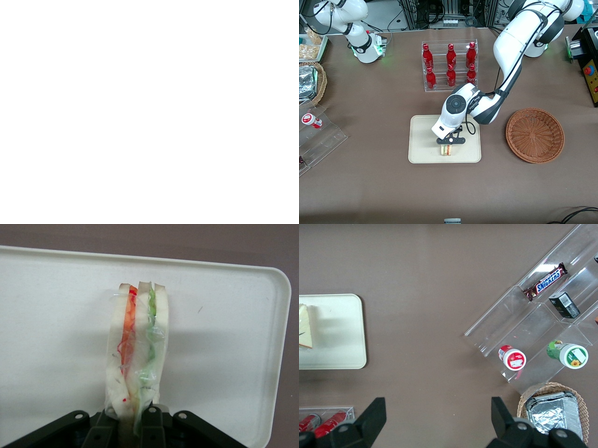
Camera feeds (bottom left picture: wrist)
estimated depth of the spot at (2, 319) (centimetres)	19.7
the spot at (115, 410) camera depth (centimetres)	11.1
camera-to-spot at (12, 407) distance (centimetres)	21.3
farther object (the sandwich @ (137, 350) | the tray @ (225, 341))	tray
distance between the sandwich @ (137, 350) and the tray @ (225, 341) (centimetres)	15.5
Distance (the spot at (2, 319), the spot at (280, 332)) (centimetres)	34.4
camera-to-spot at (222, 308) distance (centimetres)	23.1
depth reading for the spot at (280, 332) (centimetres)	24.7
